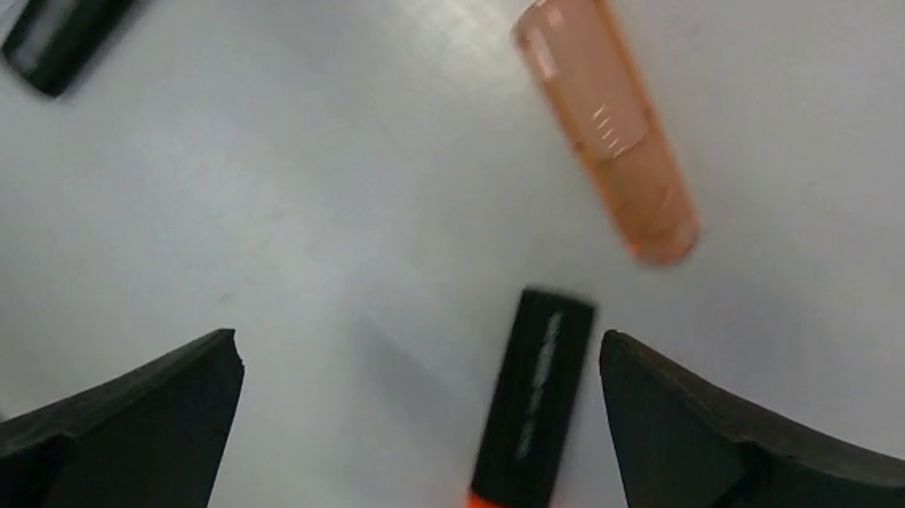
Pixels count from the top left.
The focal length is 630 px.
my fingertips and the orange-black highlighter at (530,438), less than 13cm apart?
Yes.
